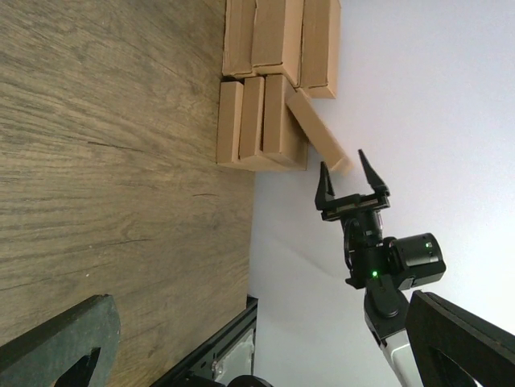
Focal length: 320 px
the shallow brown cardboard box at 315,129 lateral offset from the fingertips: 9 centimetres right
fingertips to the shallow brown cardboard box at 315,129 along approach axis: 43 centimetres
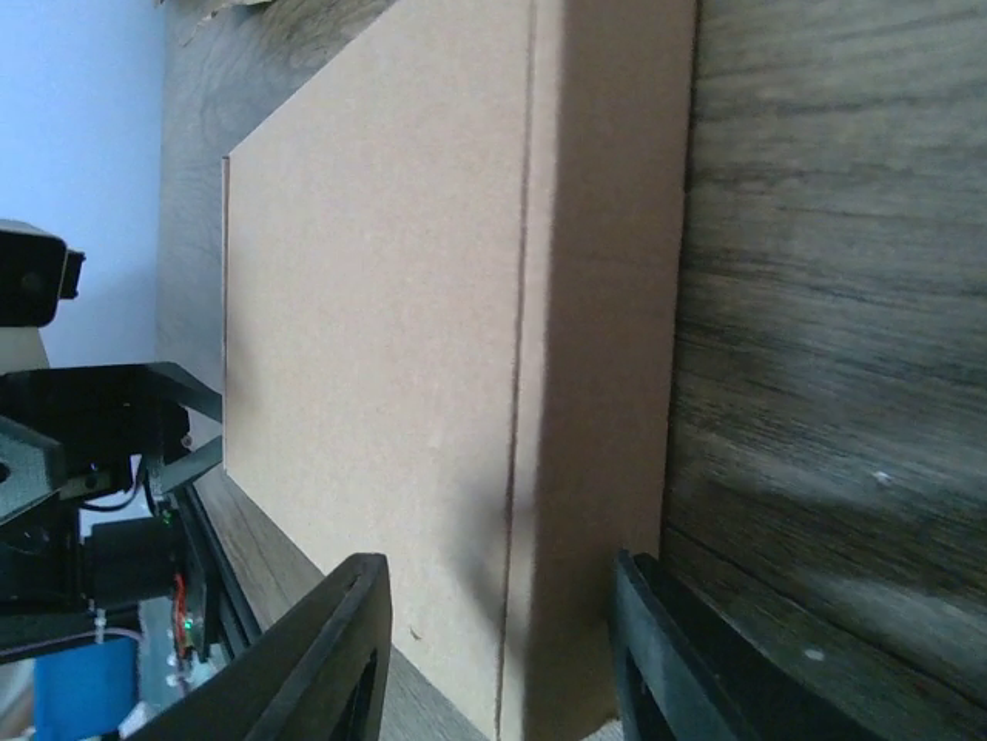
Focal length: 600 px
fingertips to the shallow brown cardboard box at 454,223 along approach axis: 3 centimetres
